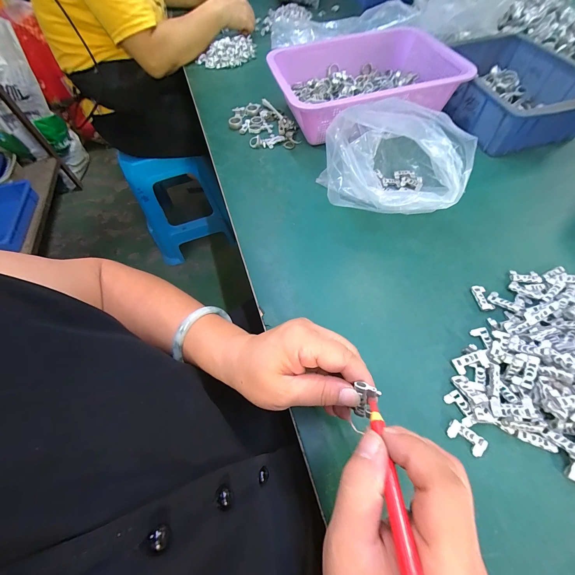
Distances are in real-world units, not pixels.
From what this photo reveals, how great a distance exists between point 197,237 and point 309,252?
948mm

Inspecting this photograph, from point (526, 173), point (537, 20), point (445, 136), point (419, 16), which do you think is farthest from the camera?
point (537, 20)

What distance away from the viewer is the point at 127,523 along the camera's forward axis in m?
0.123

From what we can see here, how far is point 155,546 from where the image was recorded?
124 millimetres

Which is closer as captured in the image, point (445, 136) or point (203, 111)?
point (445, 136)

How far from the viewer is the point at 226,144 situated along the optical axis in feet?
1.627

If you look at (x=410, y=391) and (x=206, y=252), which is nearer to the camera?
(x=410, y=391)

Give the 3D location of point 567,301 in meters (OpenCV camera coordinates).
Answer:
(0.301, 0.015, 0.292)

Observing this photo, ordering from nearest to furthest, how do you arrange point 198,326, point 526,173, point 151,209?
1. point 198,326
2. point 526,173
3. point 151,209

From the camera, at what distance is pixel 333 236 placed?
14.78 inches

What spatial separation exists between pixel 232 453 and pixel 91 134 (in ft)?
6.940

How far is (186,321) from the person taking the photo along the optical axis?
9.90 inches

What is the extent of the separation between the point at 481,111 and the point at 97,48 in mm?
867

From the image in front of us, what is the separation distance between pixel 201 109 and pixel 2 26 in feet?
3.794

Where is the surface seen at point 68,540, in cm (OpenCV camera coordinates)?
(-9.0, 10.5, 11.2)

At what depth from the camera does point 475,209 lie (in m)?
0.390

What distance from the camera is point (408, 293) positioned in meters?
0.325

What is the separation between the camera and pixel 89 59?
644mm

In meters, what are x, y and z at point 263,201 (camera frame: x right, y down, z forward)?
(-0.036, -0.131, 0.413)

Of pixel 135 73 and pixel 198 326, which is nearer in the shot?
pixel 198 326

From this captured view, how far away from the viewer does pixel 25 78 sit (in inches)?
44.10

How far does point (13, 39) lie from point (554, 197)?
1756 mm

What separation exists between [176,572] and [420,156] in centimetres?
50.0
